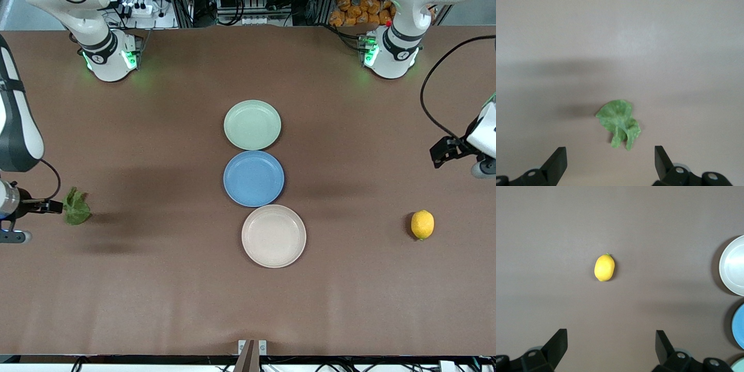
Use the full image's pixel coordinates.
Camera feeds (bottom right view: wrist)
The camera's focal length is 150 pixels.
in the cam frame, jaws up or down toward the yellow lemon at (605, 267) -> up
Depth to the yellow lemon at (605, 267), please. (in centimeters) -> 46.7cm
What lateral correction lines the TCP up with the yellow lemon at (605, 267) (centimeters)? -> 4.0cm left
